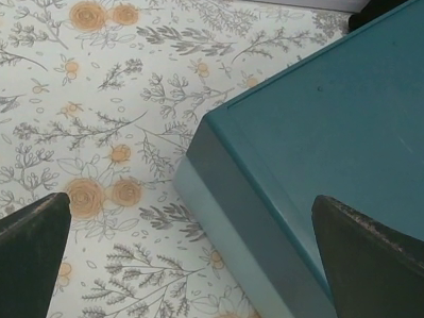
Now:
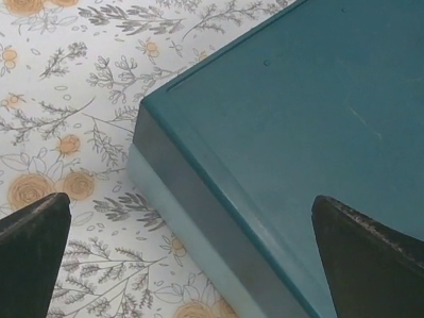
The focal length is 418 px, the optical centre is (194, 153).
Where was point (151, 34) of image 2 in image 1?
[203, 55]
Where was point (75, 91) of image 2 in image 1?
[129, 104]
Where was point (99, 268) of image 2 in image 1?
[140, 273]
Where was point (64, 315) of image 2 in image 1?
[105, 315]
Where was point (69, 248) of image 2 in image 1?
[113, 251]
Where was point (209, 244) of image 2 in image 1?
[252, 256]
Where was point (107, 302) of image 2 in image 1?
[146, 306]
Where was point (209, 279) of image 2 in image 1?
[245, 293]
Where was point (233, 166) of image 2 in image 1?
[285, 182]
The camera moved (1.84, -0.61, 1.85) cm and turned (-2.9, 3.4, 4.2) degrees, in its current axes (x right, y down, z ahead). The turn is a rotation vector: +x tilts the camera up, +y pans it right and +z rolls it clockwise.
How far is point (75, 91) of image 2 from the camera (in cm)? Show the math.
Match in image 1: (129, 104)
Lens distortion: small
Corrected for the turn = (129, 104) rotated by (2.9, -3.4, -4.2) degrees = (99, 88)
Parallax in x = 99 - 75 = 24 px
Pixels from centre = 99 - 194 = -95 px
Depth = (focal length * move right - pixels from centre * move ahead) / parallax = (418 * 1.84 - (-95) * 1.85) / 24 = (769.12 - (-175.75)) / 24 = 944.87 / 24 = 39.4 cm
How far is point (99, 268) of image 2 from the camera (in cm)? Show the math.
Match in image 1: (140, 273)
Lens distortion: small
Corrected for the turn = (140, 273) rotated by (2.9, -3.4, -4.2) degrees = (124, 256)
Parallax in x = 124 - 99 = 25 px
Pixels from centre = 124 - 194 = -70 px
Depth = (focal length * move right - pixels from centre * move ahead) / parallax = (418 * 1.84 - (-70) * 1.85) / 25 = (769.12 - (-129.5)) / 25 = 898.62 / 25 = 35.9 cm
